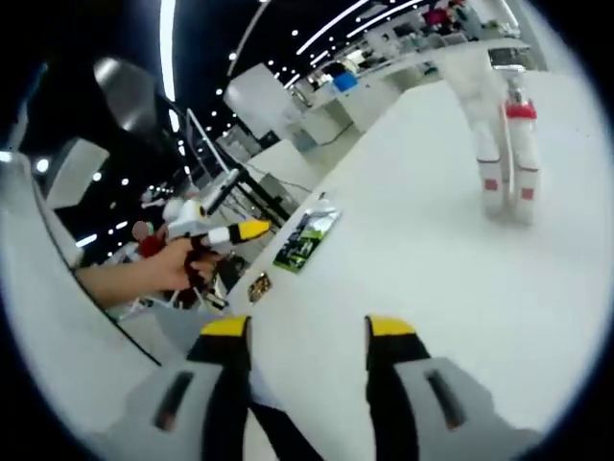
[request] Does pixel (402, 296) or pixel (343, 295) sit farther from the camera? Tell me briefly.
[reply] The farther one is pixel (343, 295).
[request] Does pixel (445, 296) or pixel (363, 216) sit farther from the camera? Tell me briefly.
[reply] The farther one is pixel (363, 216).
[request] Tell me the distance between the camera and pixel (478, 240). In inches, please. Round it. Tell me briefly.
[reply] 8 inches, roughly.
[request] From where this photo was taken, how far away is pixel (390, 297)? In inches, please. Round it. Tell me briefly.
[reply] About 7 inches from the camera.
[request] Let me know the depth of pixel (392, 300). In inches, please. Round it. Tell me briefly.
[reply] About 7 inches.
